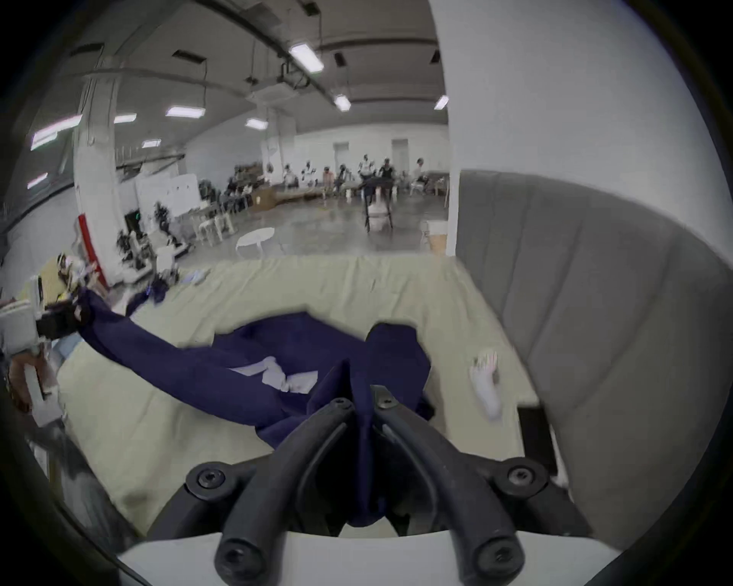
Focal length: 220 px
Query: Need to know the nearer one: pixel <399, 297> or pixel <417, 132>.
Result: pixel <399, 297>
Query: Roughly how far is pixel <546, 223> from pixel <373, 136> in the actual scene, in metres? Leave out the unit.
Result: 6.95
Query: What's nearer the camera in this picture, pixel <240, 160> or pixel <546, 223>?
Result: pixel <546, 223>
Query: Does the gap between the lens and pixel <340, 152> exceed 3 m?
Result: yes
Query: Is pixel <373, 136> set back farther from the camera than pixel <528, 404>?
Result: yes
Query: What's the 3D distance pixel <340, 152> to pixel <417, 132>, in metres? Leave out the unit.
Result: 2.42
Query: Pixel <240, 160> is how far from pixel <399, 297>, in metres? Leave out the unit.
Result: 8.11
